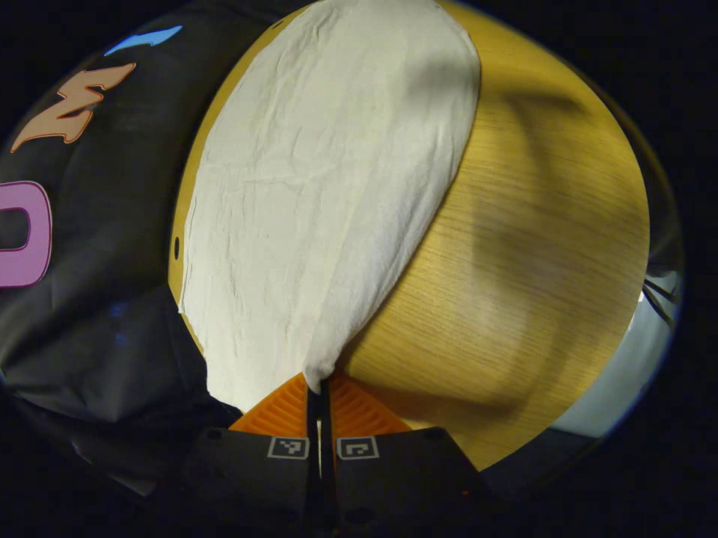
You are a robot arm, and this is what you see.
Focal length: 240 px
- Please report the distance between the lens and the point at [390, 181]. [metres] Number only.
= 0.096
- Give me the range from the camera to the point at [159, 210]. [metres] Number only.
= 0.386
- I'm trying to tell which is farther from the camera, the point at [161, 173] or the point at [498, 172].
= point at [161, 173]
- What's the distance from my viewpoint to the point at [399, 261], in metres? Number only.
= 0.100
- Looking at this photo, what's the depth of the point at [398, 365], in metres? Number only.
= 0.104
